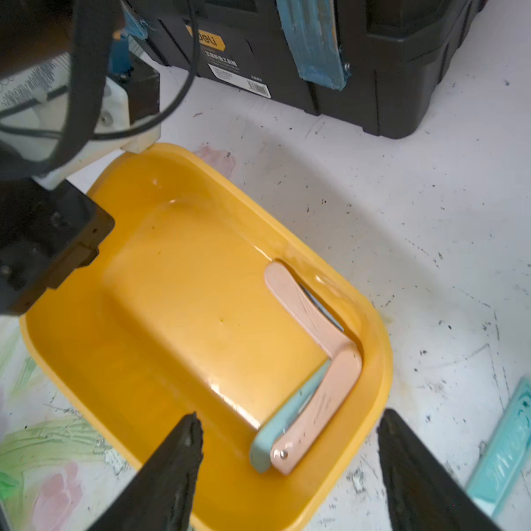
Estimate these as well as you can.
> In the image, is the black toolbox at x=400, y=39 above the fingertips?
Yep.
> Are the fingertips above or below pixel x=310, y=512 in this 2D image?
Above.
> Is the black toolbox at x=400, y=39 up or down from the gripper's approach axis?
Up.
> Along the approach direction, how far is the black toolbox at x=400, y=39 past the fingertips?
About 15.0 cm.
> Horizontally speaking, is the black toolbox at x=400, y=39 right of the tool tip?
Yep.
